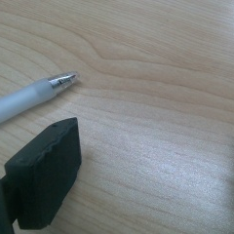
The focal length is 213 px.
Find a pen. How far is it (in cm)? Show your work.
Pixel: (10, 109)
Edges: (3, 96), (12, 117)
Apparent size = √((12 − 3)² + (117 − 96)²) = 23 px
Real size ≈ 1.2 cm
Depth = focal length × real size / apparent size = 213 × 1.2 / 23 = 11.1 cm
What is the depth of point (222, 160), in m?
0.102
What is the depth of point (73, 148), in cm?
8.1
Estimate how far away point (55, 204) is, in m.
0.069
